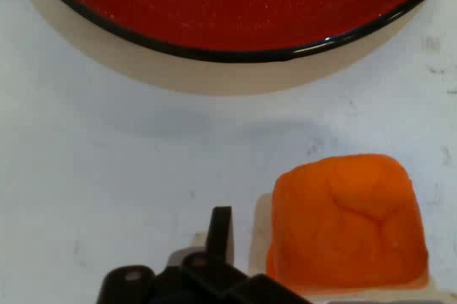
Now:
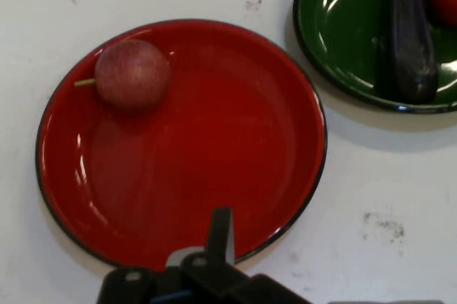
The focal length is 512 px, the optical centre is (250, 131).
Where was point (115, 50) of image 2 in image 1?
out of view
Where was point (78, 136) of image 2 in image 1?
out of view
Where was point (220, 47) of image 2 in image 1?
out of view
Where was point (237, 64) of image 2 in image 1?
out of view
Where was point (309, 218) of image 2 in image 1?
out of view
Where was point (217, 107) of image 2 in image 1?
out of view
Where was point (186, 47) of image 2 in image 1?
out of view
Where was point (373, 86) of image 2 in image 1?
out of view
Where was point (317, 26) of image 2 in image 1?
out of view
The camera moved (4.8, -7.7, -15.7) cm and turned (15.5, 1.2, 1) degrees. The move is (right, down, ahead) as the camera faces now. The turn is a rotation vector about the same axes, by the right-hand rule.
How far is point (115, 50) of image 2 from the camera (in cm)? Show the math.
Same point in image 1: out of view, so can't triangulate
Depth ~ 45.7 cm
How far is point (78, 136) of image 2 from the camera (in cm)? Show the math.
Same point in image 1: out of view, so can't triangulate
Depth ~ 46.5 cm
